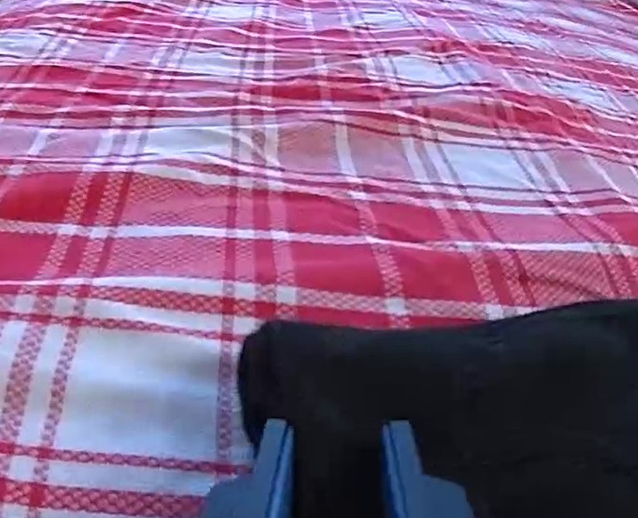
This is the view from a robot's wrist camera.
Of the spot at (316, 272) and the spot at (255, 121), the one sitting further away is the spot at (255, 121).
The camera depth at the red-and-white plaid cover at (140, 223) is 21 cm.
In camera coordinates, the spot at (117, 271) has a depth of 18 cm.
